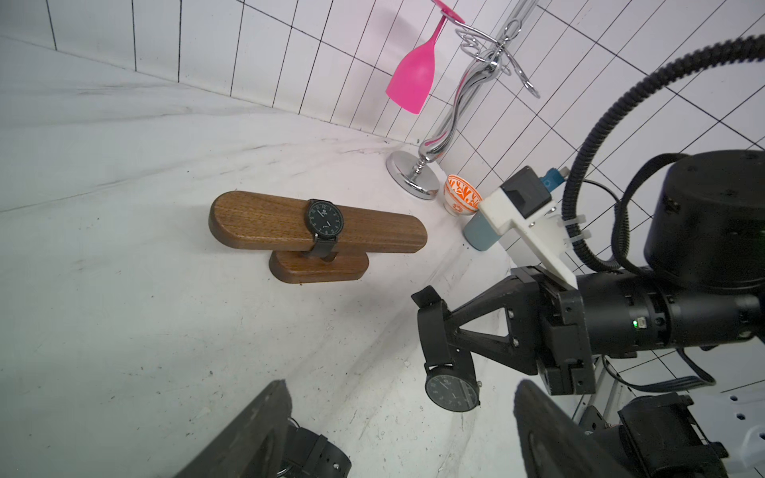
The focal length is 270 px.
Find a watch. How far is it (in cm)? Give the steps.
Pixel: (322, 214)
Edges: (317, 256), (327, 201)
Span in the image = sqrt((327 - 317)^2 + (256 - 201)^2) = 56 px
Actual span ≈ 5.6 cm
Depth = focal length * actual span / span in the image = 270 * 5.6 / 56 = 27.0 cm
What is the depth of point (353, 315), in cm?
33.1
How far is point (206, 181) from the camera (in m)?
0.332
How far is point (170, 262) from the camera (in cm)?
25.5
